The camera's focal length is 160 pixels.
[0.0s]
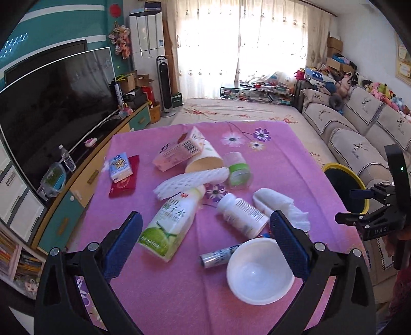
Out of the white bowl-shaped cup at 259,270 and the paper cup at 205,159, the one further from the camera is the paper cup.
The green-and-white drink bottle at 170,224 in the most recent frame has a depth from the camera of 0.219 metres.
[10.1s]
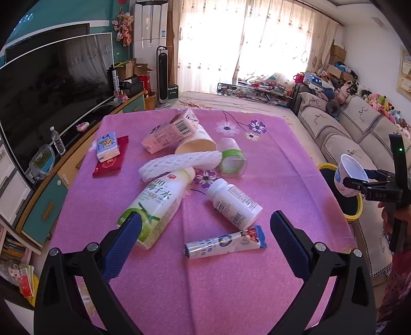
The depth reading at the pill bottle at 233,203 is 0.214 metres.
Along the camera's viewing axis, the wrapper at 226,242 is 0.184 metres out.
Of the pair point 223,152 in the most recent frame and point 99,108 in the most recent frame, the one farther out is point 99,108 in the most recent frame.
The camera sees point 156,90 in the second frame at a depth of 2.162 metres.
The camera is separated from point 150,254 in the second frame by 0.191 metres.
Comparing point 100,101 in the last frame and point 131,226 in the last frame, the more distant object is point 100,101 in the last frame.
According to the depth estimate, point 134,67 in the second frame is 1.598 metres from the camera.
